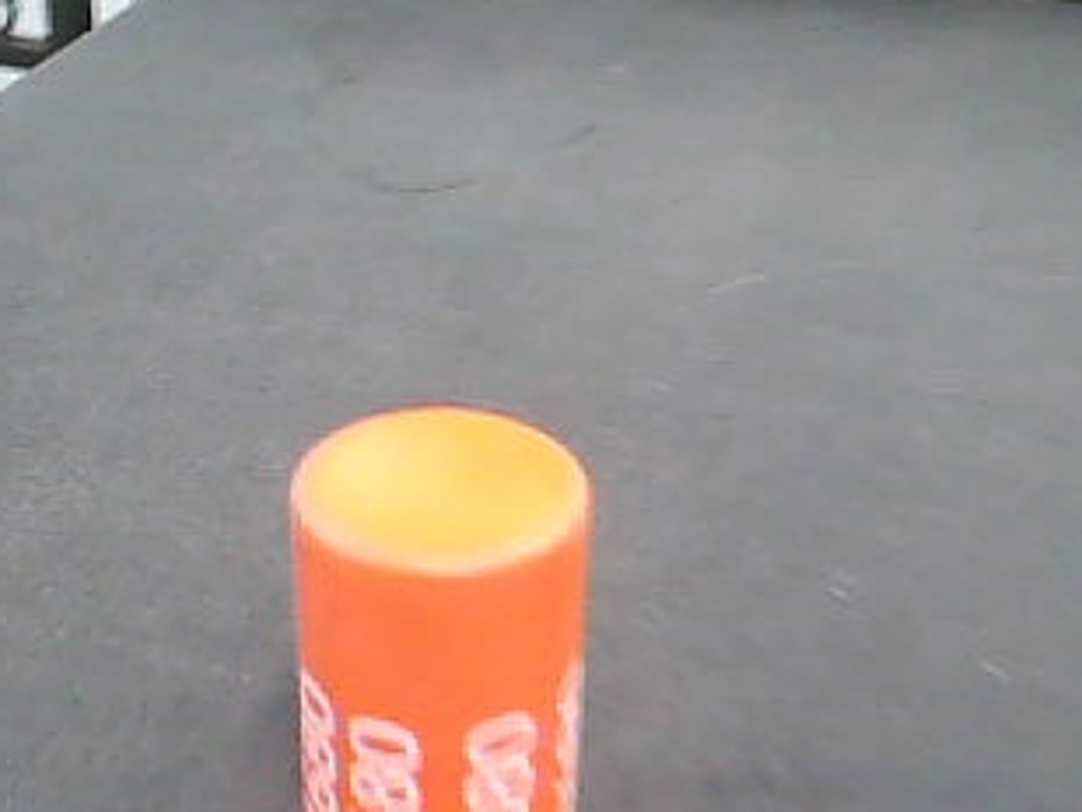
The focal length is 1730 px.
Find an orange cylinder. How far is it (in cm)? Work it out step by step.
Pixel: (442, 523)
Edge pixels: (302, 689), (579, 689)
Apparent span = 579 − 302 = 277 px
Physical span ≈ 4.4 cm
Distance from the camera = focal length × physical span ÷ apparent span = 1730 × 4.4 ÷ 277 = 27.5 cm
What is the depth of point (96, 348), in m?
0.46
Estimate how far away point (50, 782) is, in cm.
32.4
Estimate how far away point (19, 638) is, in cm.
35.6
